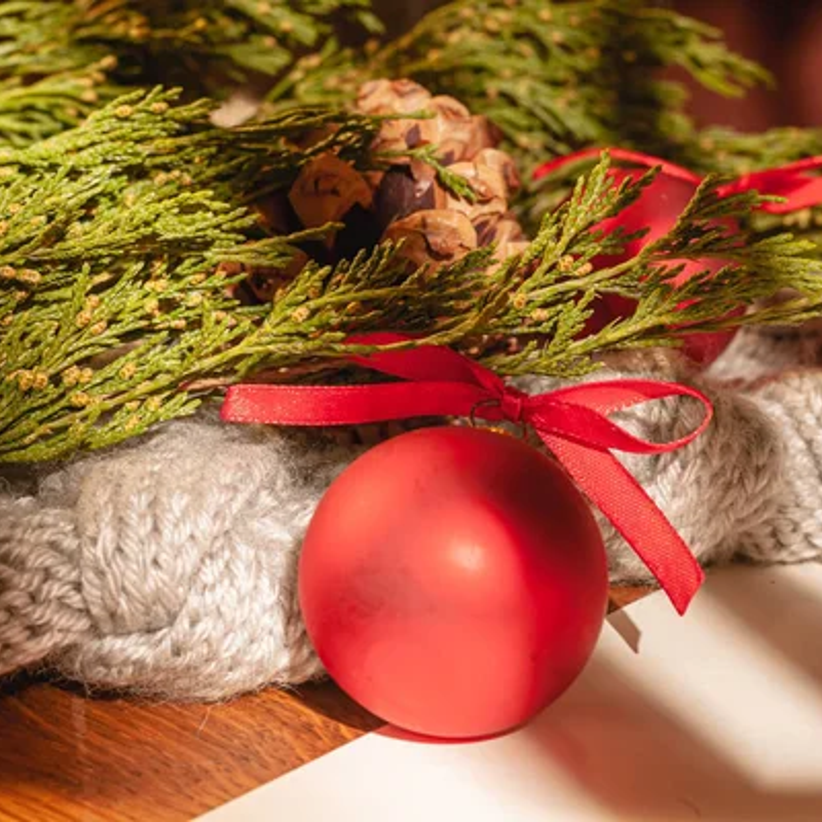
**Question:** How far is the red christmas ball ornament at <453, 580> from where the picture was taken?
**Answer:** about 32.6 cm

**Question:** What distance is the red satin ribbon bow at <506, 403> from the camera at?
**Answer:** about 36.6 cm

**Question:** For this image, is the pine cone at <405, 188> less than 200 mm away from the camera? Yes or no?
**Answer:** no

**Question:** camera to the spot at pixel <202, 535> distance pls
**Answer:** about 35.1 cm

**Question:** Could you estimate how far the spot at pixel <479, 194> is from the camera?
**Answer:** about 40.8 cm

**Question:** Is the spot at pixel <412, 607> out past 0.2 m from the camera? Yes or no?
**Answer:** yes

